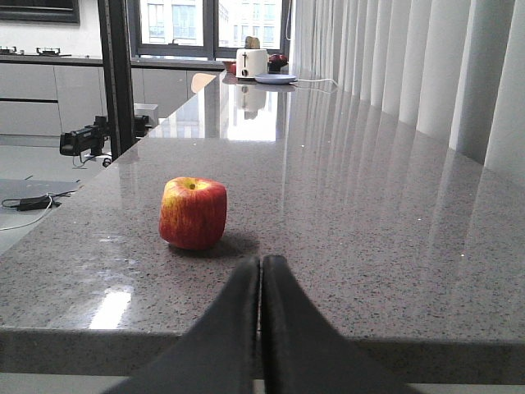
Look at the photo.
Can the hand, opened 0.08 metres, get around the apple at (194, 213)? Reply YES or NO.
YES
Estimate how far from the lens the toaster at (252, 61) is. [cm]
219.4 centimetres
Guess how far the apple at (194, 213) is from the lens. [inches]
14.9 inches
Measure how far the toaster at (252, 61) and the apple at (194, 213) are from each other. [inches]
76.3 inches
